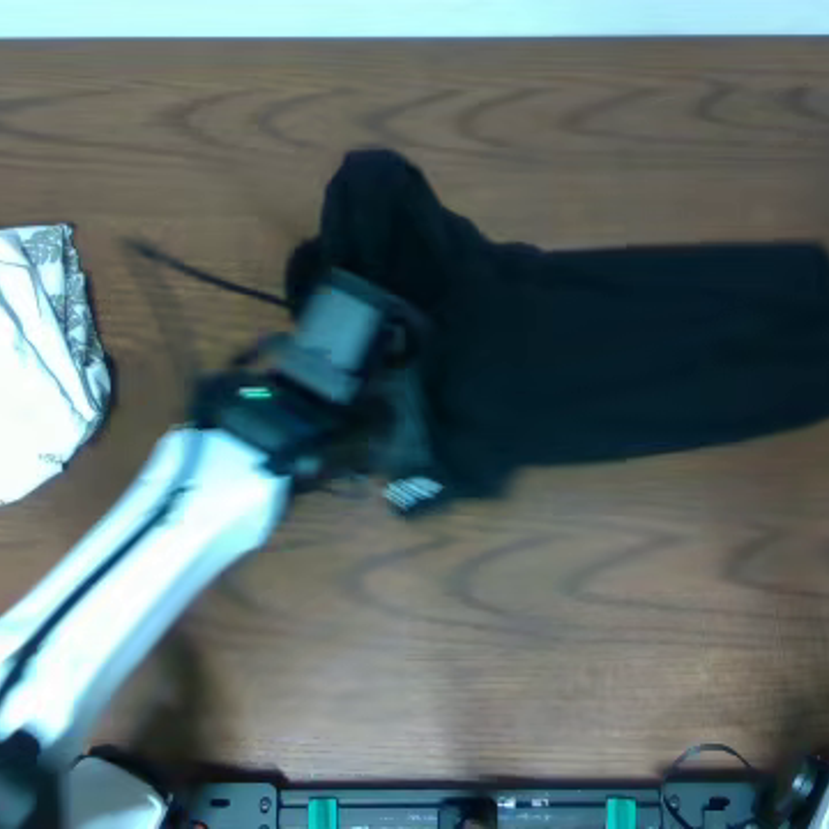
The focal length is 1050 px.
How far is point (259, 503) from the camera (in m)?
0.531
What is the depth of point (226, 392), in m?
0.567
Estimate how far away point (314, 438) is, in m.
0.559
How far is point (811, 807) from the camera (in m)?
0.703
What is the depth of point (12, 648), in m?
0.440
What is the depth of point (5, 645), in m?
0.440
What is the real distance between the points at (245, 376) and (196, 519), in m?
0.102
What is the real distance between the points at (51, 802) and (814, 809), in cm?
51.0
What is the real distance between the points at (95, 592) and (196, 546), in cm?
5.4
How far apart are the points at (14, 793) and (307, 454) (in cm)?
22.4
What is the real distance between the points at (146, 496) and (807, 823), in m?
0.493
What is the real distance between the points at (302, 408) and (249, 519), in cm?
7.2
